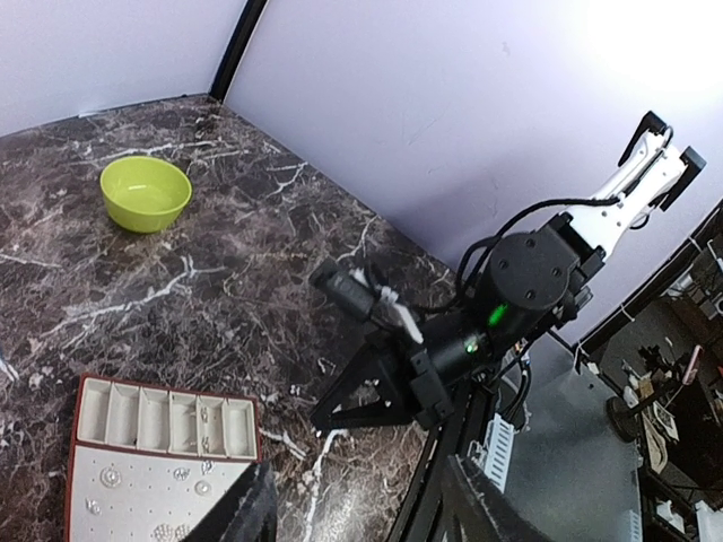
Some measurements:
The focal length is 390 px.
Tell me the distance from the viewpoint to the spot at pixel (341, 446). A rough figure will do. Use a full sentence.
The picture puts the spot at pixel (341, 446) at a depth of 36 cm.
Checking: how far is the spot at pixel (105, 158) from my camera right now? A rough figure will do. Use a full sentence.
The z-distance from the camera to the spot at pixel (105, 158) is 47 cm.
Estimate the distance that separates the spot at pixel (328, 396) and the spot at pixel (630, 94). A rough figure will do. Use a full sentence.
From the spot at pixel (328, 396) to the spot at pixel (630, 94) it is 69 cm.
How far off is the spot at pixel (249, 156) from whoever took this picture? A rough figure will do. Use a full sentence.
The distance from the camera to the spot at pixel (249, 156) is 66 cm.
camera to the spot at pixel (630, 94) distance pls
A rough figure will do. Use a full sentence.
From the lens, the spot at pixel (630, 94) is about 51 cm away.
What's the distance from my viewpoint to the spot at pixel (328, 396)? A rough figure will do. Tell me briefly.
The depth of the spot at pixel (328, 396) is 30 cm.
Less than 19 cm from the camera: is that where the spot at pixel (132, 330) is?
no
